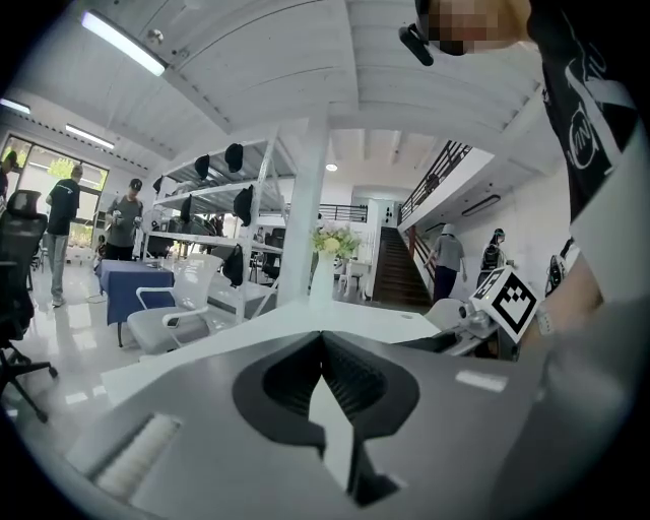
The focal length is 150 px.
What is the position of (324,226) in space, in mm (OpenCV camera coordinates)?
(7, -120, 594)

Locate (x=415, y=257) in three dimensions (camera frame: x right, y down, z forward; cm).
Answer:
(331.9, -0.3, 496.9)

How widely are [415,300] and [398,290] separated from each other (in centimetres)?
47.8

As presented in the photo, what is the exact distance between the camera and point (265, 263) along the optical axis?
268.1cm

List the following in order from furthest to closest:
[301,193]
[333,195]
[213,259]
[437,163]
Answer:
1. [333,195]
2. [437,163]
3. [301,193]
4. [213,259]

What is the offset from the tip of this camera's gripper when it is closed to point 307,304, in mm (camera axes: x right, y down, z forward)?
(-74, 147, 528)

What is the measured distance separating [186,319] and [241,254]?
0.603 meters

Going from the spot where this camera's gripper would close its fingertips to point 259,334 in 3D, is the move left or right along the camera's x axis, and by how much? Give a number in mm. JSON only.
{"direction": "left", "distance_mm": 157}

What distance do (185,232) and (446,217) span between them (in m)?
6.271

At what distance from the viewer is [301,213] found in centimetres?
136.6

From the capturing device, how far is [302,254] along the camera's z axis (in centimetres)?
133.9

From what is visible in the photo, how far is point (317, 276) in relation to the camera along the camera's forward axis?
615 mm

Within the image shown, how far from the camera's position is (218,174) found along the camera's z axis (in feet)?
4.983

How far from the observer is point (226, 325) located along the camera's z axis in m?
1.421

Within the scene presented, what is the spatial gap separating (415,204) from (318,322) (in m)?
6.085

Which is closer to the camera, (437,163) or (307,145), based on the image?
(307,145)

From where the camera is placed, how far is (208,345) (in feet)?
0.757

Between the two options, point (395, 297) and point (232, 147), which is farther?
point (395, 297)

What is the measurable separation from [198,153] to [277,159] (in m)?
2.257

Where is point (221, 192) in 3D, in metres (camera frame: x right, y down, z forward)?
(-0.836, -0.541, 1.083)

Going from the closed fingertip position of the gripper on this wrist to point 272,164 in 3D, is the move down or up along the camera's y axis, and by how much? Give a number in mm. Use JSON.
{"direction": "up", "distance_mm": 778}

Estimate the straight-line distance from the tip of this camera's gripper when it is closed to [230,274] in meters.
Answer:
1.006

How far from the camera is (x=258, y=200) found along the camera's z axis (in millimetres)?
968

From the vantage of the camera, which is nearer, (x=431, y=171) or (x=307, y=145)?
(x=307, y=145)

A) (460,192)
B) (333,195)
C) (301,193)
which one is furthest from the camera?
(333,195)

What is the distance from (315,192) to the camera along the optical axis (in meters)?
1.412

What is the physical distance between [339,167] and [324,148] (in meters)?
5.704
